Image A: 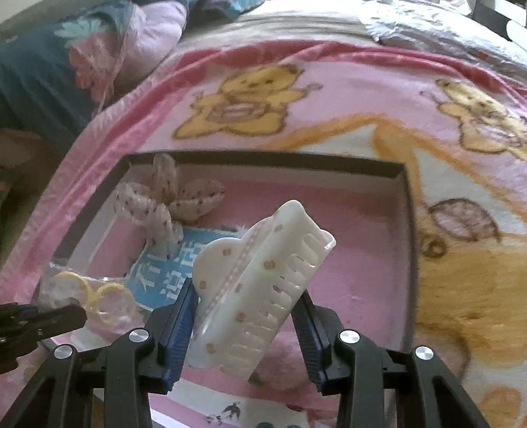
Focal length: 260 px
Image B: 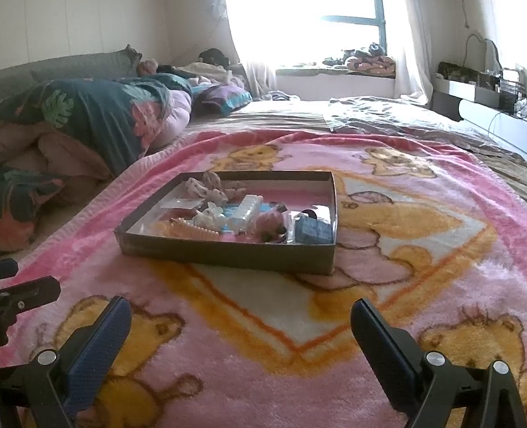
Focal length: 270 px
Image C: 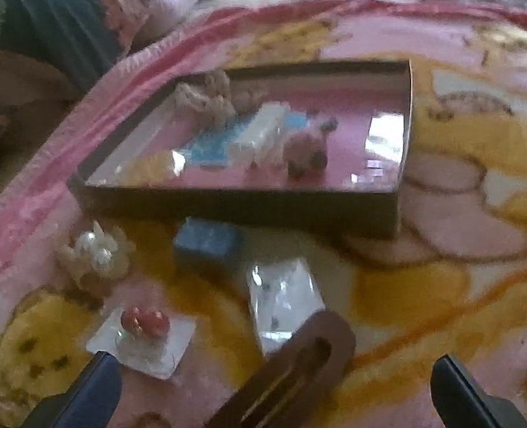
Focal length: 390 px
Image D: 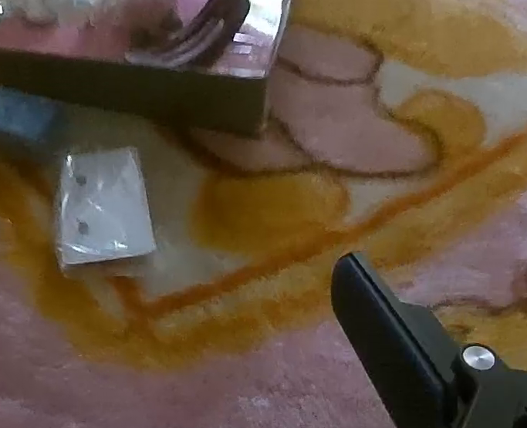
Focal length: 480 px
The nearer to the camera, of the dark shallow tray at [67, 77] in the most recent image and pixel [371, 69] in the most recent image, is the dark shallow tray at [67, 77] in the most recent image.
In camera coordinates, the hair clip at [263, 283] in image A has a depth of 9.2 cm.
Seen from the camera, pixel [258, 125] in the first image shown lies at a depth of 31.1 cm.
